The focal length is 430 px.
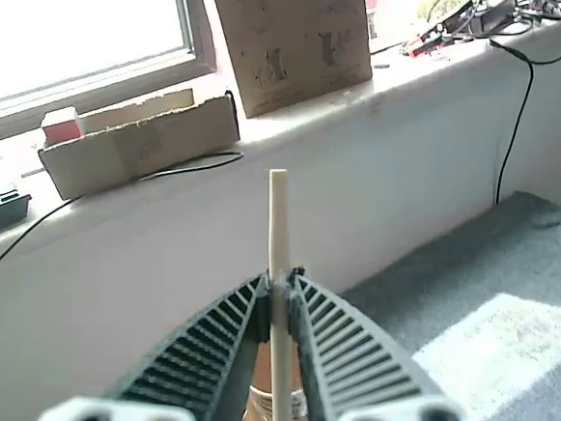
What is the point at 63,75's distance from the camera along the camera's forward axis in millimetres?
729

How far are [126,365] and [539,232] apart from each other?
61.3 centimetres

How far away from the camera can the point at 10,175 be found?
52.4 cm

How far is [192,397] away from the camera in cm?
8.6

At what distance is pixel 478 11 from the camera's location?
634 mm

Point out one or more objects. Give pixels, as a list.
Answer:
- single wooden chopstick (277,226)

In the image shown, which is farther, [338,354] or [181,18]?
[181,18]

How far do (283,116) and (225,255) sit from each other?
182 mm

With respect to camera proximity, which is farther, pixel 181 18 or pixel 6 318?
pixel 181 18

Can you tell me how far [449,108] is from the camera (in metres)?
0.62

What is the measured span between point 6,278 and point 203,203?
19.7cm

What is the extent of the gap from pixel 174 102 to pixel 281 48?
145 mm

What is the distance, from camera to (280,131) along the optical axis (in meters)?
0.48

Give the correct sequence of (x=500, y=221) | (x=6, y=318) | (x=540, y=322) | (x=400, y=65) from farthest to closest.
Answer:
1. (x=500, y=221)
2. (x=400, y=65)
3. (x=540, y=322)
4. (x=6, y=318)

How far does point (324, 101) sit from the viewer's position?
0.55 m

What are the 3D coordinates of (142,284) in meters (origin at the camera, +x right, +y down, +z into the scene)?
(-0.152, 0.081, 0.482)

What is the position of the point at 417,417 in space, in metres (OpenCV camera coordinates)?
(0.023, 0.035, 0.074)

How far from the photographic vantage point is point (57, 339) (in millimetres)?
455
